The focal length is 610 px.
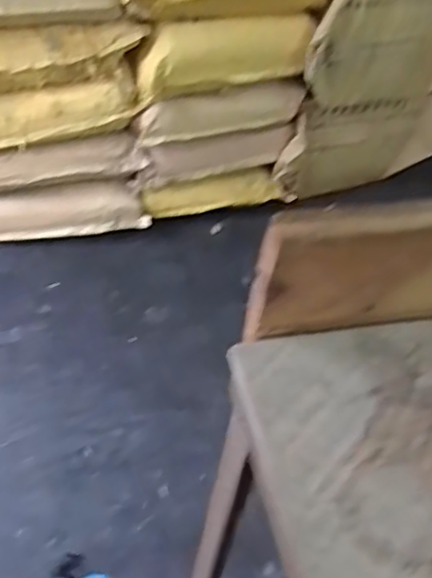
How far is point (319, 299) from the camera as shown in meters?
0.40

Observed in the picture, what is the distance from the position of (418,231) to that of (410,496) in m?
0.15

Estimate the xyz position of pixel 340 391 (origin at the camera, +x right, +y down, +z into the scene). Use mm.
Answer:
(77, 63, 391)

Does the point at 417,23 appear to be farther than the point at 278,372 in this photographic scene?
Yes

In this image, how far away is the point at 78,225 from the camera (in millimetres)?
1427

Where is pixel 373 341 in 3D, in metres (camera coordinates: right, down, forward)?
(0.105, 0.034, 0.420)

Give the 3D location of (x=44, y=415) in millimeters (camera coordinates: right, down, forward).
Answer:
(-329, 240, 1182)

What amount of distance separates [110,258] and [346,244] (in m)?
1.13

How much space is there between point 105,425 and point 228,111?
2.328 feet

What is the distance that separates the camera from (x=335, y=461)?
36.1cm

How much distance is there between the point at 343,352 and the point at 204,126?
1.02 m

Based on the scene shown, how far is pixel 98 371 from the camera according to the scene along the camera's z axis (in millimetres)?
1262

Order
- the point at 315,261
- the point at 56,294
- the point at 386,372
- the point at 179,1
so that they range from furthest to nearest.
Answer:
the point at 56,294, the point at 179,1, the point at 386,372, the point at 315,261

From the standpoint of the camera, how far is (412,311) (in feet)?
1.43

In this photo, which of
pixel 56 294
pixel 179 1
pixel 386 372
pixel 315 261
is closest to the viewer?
pixel 315 261

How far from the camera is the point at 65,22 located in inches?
45.07

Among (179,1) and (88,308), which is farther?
(88,308)

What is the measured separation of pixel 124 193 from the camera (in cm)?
141.7

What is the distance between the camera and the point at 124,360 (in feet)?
4.22

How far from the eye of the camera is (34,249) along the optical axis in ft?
4.66

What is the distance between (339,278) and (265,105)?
1.06m

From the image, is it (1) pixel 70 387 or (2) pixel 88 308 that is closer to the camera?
(1) pixel 70 387

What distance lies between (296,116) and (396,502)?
3.913 ft
